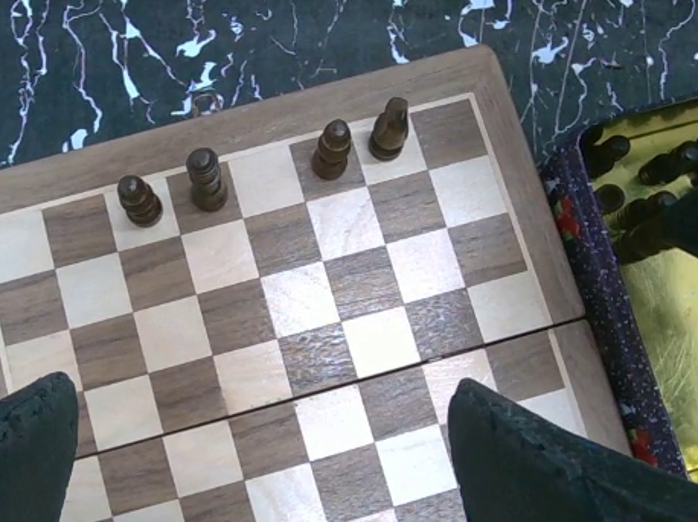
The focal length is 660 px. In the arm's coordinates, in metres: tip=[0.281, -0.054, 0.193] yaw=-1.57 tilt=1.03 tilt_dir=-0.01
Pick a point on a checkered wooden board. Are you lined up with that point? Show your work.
Checkered wooden board: at (236, 308)
Spot straight below the gripper: (261, 405)
Gap right in the picture: about -0.011 m
Gap up in the picture: about 0.044 m
Picture right, in the arm's axes = (cos(yaw), sin(yaw)) = (cos(-1.57), sin(-1.57)) = (0.001, -1.000)
Picture up, in the arm's axes = (-sin(yaw), cos(yaw)) = (1.000, 0.001)
Move = gap right * picture right + gap up * picture up = -0.011 * (0.001, -1.000) + 0.044 * (1.000, 0.001) = (0.044, 0.011) m
New position = tip + move = (0.281, -0.054) + (0.044, 0.011) = (0.325, -0.043) m
Distance to move = sqrt(0.044^2 + 0.011^2) = 0.045 m
Lined up (within 0.02 m)? 0.045 >= 0.02, so no
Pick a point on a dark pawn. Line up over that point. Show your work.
Dark pawn: at (389, 133)
Spot straight below the gripper: (261, 405)
Gap right in the picture: about 0.056 m
Gap up in the picture: about 0.118 m
Picture right, in the arm's axes = (cos(yaw), sin(yaw)) = (cos(-1.57), sin(-1.57)) = (0.001, -1.000)
Picture up, in the arm's axes = (-sin(yaw), cos(yaw)) = (1.000, 0.001)
Move = gap right * picture right + gap up * picture up = 0.056 * (0.001, -1.000) + 0.118 * (1.000, 0.001) = (0.118, -0.056) m
New position = tip + move = (0.281, -0.054) + (0.118, -0.056) = (0.399, -0.110) m
Distance to move = sqrt(0.118^2 + (-0.056)^2) = 0.131 m
Lined up before moving (within 0.02 m)? 0.131 >= 0.02, so no
